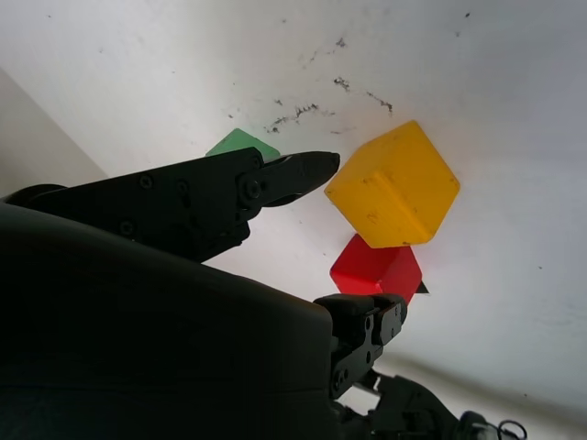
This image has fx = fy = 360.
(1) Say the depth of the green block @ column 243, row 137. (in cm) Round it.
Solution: Estimated at 30 cm.
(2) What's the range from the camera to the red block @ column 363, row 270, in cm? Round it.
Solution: It's roughly 26 cm from the lens.
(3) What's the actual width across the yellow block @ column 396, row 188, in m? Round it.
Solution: 0.06 m or so.
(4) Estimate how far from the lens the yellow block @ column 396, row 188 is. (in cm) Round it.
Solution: It's roughly 17 cm from the lens.
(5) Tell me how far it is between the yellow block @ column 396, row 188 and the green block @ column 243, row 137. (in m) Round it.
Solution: About 0.17 m.
